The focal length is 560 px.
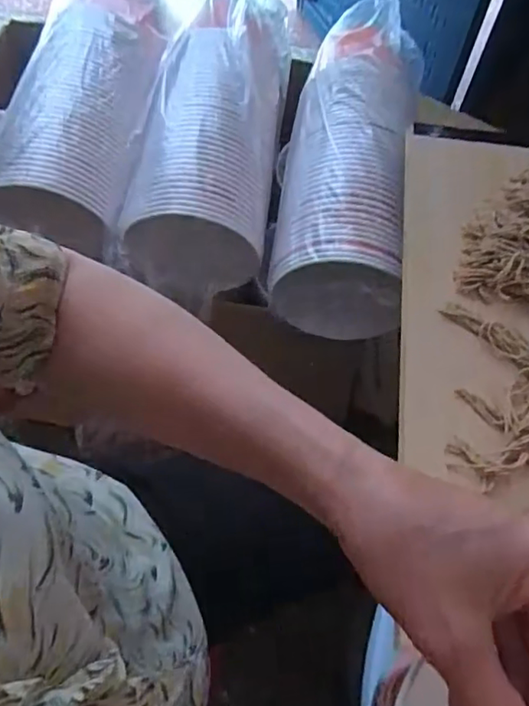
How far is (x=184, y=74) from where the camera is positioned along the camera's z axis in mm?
712

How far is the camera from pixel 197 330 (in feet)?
1.02

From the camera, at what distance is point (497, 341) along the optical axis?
48.9cm

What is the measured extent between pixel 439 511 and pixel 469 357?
0.955 ft

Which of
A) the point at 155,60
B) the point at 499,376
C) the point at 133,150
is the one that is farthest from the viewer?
the point at 155,60

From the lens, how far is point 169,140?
0.64 metres

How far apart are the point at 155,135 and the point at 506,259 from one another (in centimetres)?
41.4

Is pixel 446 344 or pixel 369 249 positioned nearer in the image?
pixel 446 344

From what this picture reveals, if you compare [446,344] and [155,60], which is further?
[155,60]

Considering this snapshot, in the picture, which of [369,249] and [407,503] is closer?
[407,503]

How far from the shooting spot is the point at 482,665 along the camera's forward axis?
0.21 m

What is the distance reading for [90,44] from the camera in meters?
0.70

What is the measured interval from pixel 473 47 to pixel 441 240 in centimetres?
82.9

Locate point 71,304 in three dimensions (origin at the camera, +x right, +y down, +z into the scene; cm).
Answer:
(-10.7, -2.7, 31.2)

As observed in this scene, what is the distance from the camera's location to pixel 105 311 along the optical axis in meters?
0.32

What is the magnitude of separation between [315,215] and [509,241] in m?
0.21

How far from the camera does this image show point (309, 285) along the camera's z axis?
2.152 ft

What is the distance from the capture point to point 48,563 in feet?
0.80

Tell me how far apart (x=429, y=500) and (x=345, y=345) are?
53.4cm

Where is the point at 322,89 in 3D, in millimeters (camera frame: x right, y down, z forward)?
(78, -353, 723)

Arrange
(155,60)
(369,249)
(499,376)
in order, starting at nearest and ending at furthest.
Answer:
(499,376), (369,249), (155,60)

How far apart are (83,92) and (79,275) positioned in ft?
1.51

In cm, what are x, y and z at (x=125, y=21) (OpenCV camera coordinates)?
(-18.7, -44.8, 73.4)
